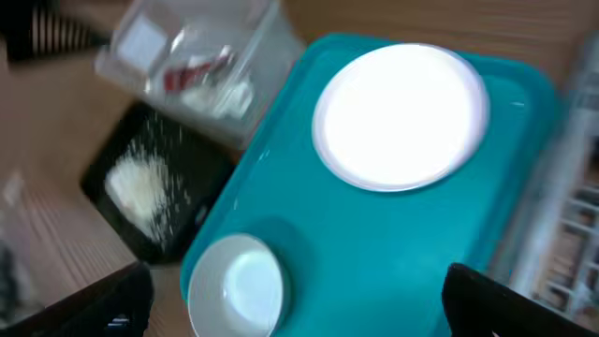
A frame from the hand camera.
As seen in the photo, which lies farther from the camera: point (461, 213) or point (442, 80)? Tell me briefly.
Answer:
Point (442, 80) is more distant.
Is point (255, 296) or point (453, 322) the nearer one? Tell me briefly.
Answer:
That would be point (453, 322).
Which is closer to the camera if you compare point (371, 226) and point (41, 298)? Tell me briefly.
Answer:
Going with point (371, 226).
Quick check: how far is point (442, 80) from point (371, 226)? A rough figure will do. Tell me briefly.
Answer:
My estimate is 18 centimeters.
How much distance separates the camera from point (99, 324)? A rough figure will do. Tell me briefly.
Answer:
Looks like 7 centimeters.
